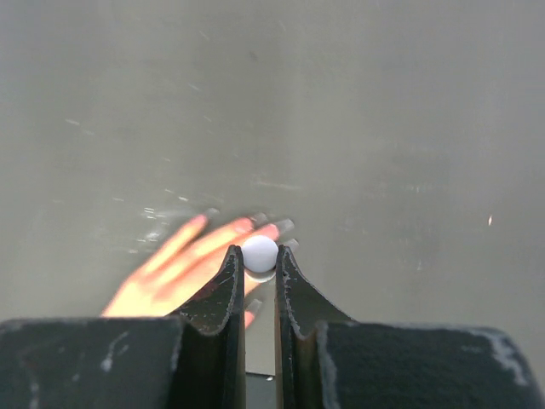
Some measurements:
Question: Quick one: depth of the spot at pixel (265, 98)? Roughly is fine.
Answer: 9 inches

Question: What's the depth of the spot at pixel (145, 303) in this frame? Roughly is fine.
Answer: 9 inches

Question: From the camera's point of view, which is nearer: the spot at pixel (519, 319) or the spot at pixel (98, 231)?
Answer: the spot at pixel (519, 319)

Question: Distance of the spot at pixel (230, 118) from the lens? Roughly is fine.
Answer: 10 inches

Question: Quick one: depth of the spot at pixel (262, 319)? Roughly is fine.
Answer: 10 inches

